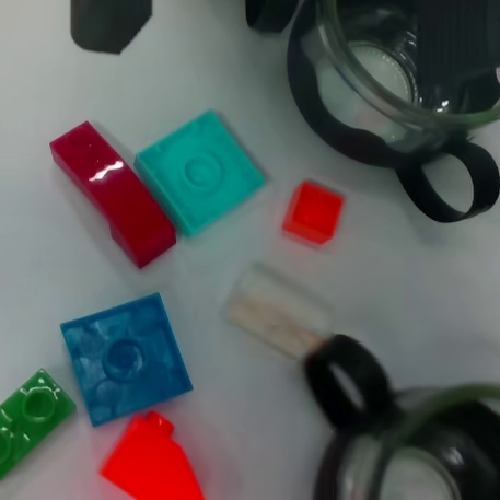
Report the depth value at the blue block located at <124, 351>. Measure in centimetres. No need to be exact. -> About 20 cm
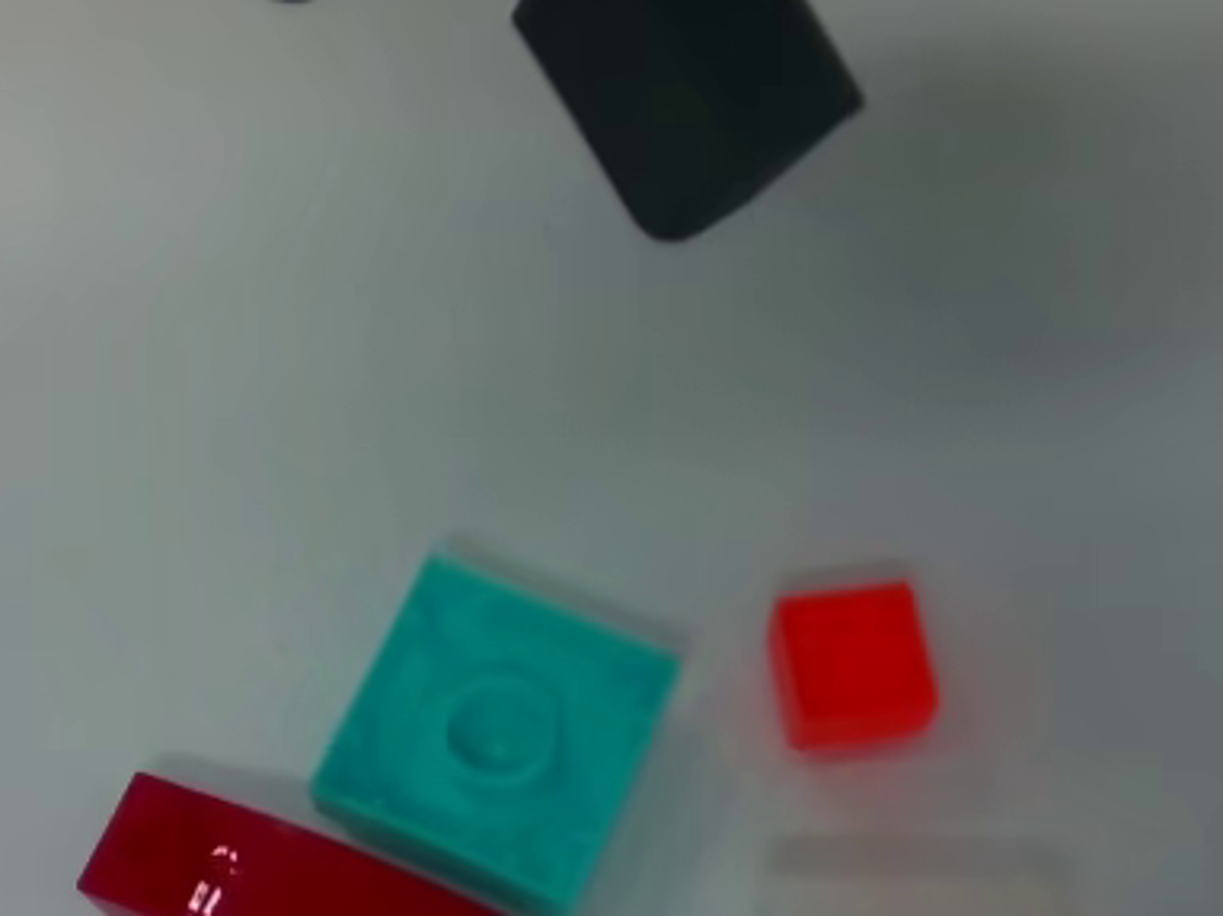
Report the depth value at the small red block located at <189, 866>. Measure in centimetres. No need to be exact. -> About 21 cm
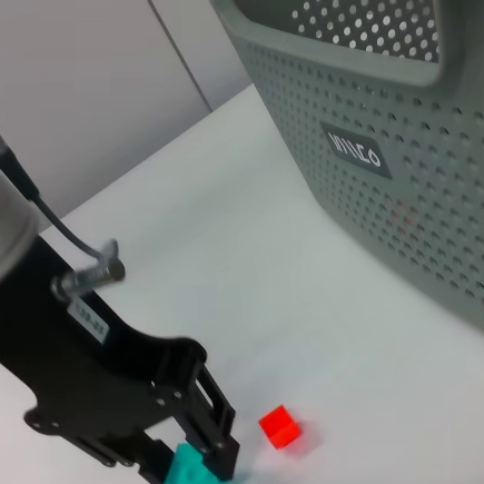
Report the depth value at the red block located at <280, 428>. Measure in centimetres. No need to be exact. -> About 33 cm
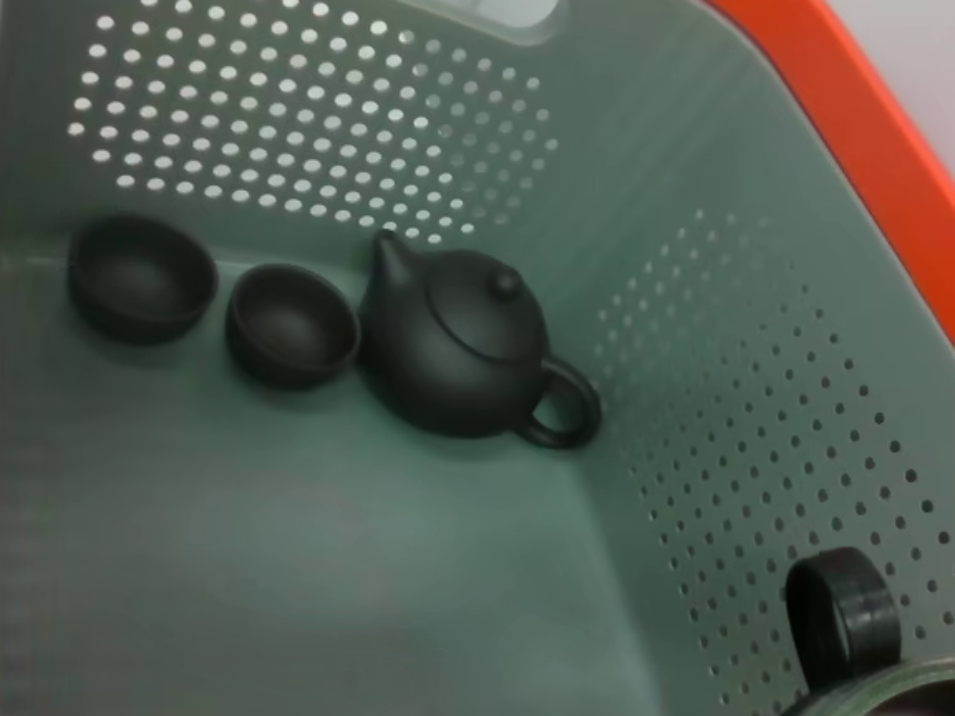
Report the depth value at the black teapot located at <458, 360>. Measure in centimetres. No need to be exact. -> About 36 cm
